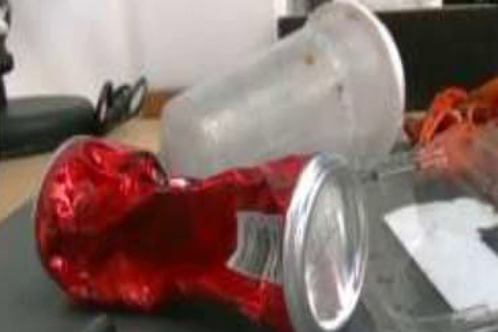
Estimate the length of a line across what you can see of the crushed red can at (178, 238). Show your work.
Actual size: about 14.1 cm
Endpoints: (34, 229), (368, 252)
Size in the image = sqrt((368 - 34)^2 + (252 - 229)^2) = 335 px
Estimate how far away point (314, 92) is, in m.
0.39
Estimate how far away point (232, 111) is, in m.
0.37
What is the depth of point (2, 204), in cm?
45.0
